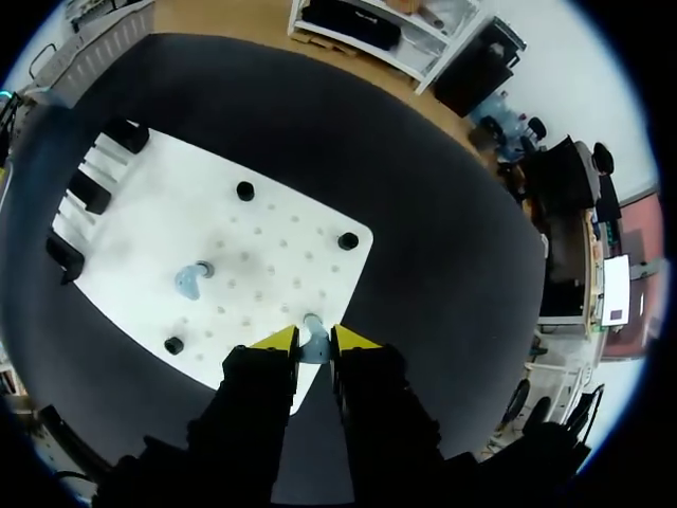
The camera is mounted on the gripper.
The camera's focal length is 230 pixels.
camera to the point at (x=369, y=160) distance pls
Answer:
19.0 centimetres, roughly.
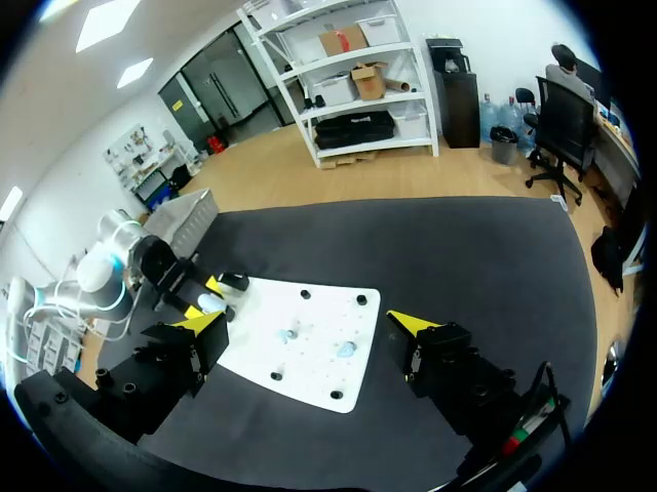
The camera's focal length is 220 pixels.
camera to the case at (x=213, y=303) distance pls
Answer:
29.4 centimetres, roughly.
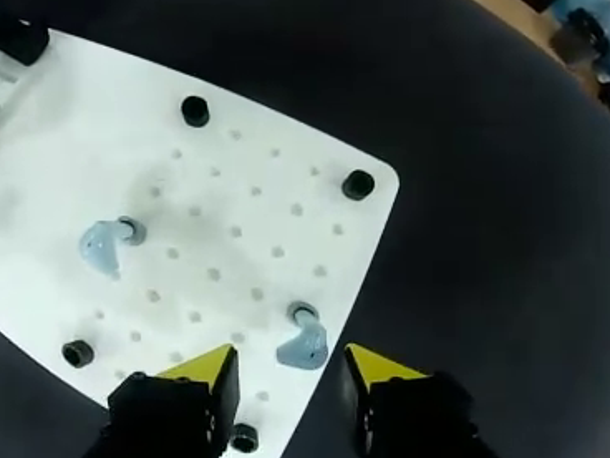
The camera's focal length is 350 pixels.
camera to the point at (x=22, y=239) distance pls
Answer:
13.0 centimetres, roughly.
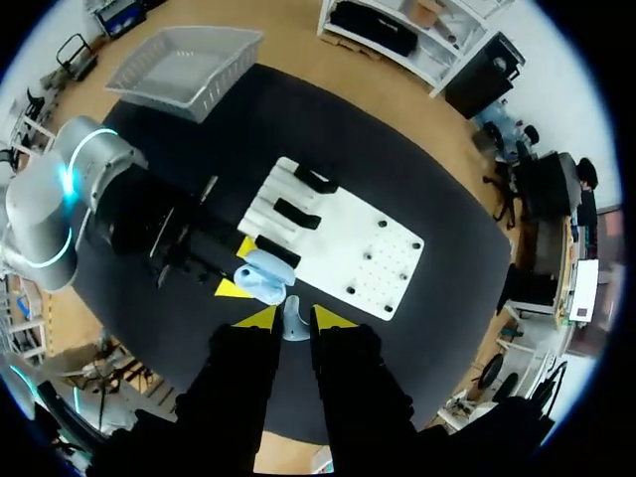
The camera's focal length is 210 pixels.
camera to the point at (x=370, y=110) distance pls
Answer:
120.3 centimetres, roughly.
